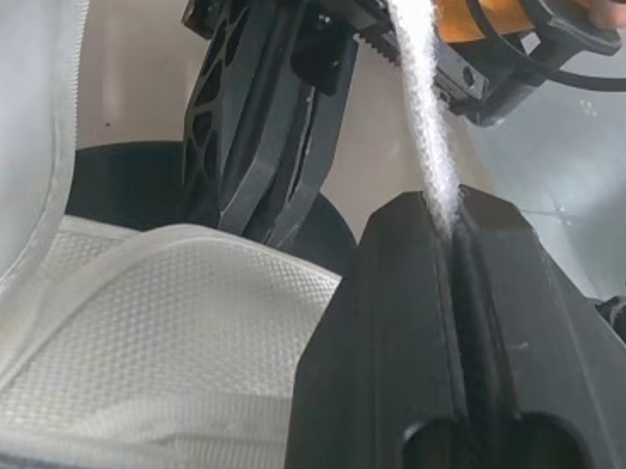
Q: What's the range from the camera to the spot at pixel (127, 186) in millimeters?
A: Approx. 161mm
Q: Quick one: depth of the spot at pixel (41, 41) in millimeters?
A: Approx. 92mm
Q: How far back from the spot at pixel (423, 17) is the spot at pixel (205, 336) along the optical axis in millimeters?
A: Approx. 40mm
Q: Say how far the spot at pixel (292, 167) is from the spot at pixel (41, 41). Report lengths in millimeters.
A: Approx. 66mm
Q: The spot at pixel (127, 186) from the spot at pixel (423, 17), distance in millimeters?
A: Approx. 103mm
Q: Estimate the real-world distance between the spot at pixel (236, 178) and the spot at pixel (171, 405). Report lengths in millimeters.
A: Approx. 61mm
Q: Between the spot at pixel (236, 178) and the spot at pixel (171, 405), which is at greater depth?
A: The spot at pixel (236, 178)
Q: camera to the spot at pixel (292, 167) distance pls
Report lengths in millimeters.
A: Approx. 149mm
